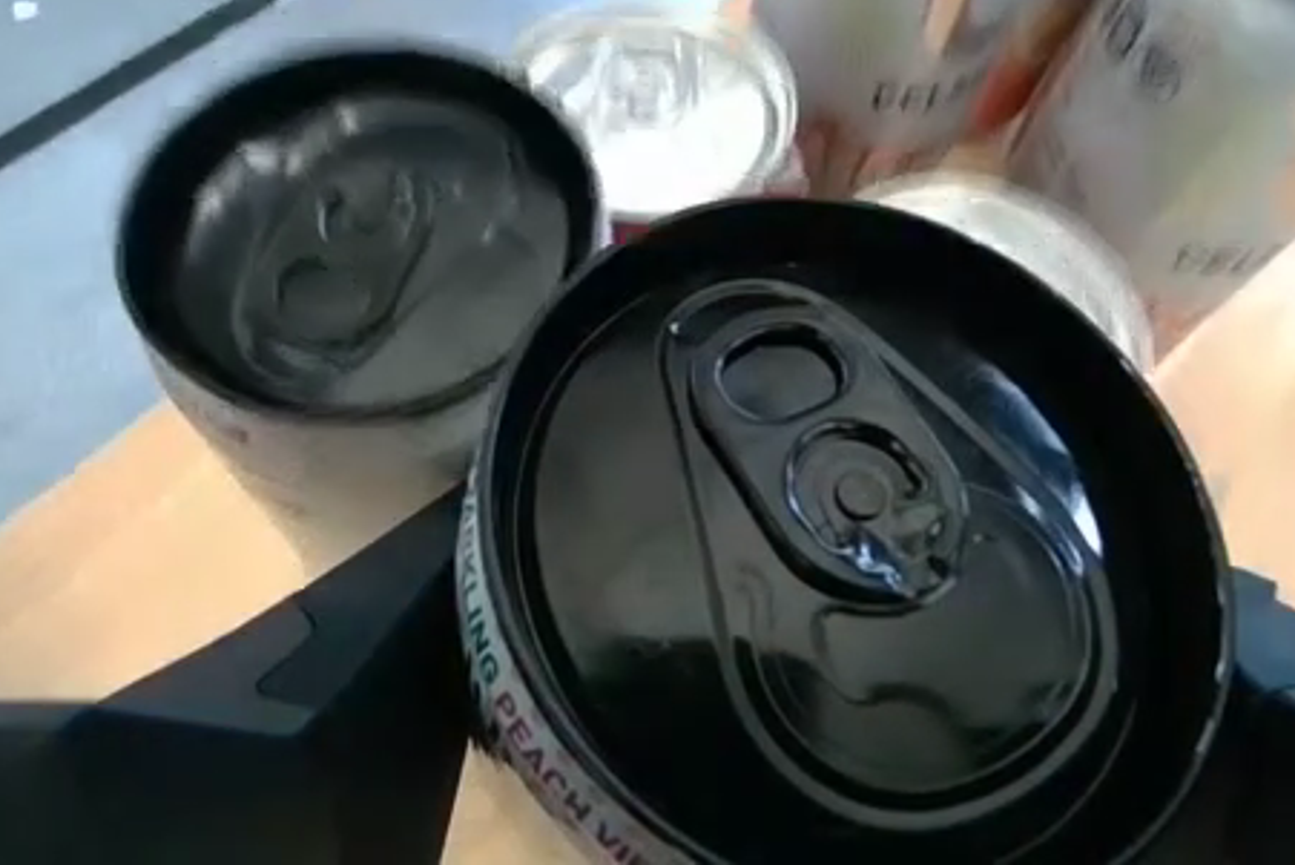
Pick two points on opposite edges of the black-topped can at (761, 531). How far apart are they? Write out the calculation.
True size ≈ 5.9 cm
Edges: (463, 531), (1216, 531)
Size in pixels = 1216 - 463 = 753 px
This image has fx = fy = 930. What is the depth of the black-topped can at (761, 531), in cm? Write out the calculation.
Distance from the camera = focal length · true size / size in pixels = 930 · 5.9 / 753 = 7.3 cm
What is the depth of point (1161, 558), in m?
0.07
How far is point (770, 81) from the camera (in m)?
0.17
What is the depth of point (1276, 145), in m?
0.15
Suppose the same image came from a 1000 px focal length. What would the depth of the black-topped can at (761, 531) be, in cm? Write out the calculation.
Distance from the camera = focal length · true size / size in pixels = 1000 · 5.9 / 753 = 7.8 cm
